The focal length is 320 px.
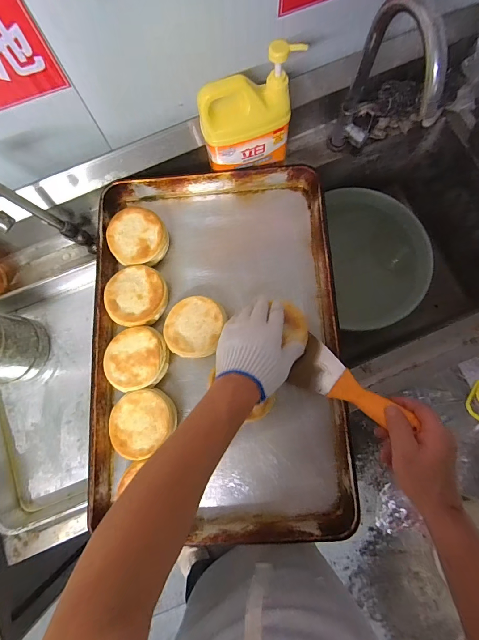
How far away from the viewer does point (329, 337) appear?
0.540 metres

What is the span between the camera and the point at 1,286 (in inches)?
25.73

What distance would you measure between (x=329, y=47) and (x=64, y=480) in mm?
936

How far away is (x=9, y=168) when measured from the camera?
1.886ft

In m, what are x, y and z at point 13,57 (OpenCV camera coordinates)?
(-0.314, -0.364, 0.443)

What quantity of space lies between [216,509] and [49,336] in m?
0.458

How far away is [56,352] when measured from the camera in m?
0.633

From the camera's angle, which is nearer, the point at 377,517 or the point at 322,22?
the point at 322,22

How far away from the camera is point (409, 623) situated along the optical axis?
1.234 metres

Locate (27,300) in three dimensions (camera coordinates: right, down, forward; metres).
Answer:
(-0.423, -0.039, 0.636)

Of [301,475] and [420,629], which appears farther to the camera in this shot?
[420,629]

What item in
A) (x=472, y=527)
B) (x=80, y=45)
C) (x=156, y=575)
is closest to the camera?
(x=156, y=575)

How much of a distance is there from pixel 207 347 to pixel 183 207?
292mm

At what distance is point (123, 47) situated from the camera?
487 mm

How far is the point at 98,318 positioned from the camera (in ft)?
1.805

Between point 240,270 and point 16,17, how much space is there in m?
0.450

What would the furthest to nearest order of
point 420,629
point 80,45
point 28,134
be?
point 420,629
point 28,134
point 80,45

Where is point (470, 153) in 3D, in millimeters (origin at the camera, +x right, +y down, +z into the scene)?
(491, -352, 677)

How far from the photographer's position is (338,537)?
0.465 m

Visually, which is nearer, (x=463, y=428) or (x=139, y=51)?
(x=139, y=51)

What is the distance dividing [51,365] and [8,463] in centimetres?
19.0

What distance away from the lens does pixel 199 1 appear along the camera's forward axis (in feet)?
1.521

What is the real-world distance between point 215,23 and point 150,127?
0.677 feet
